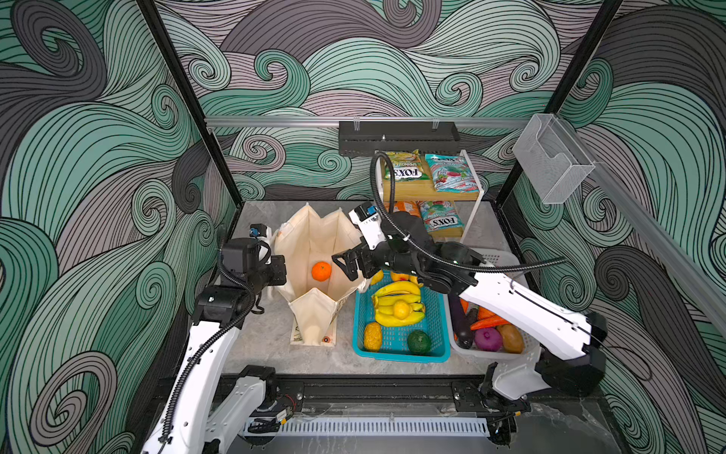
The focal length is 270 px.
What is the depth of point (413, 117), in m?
0.968
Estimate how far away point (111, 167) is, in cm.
63.3
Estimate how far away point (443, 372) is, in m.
0.791
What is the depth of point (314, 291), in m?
0.658
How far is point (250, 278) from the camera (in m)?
0.550
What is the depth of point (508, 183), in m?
1.181
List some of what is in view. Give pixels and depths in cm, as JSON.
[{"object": "yellow textured pineapple fruit", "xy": [373, 334], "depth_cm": 81.2}, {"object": "white slotted cable duct", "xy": [268, 427], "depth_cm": 73.3}, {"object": "teal red candy bag", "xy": [452, 174], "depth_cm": 79.0}, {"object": "purple red onion", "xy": [490, 339], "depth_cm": 79.0}, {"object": "green avocado", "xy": [419, 342], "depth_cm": 79.2}]
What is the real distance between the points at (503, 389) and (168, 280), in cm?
94.2
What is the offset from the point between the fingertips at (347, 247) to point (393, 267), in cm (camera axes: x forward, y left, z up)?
-12.4, -9.3, -2.7
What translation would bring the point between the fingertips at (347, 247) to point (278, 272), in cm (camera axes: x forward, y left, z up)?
-1.2, 15.8, -5.5
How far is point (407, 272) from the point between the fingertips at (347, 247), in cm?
18.6
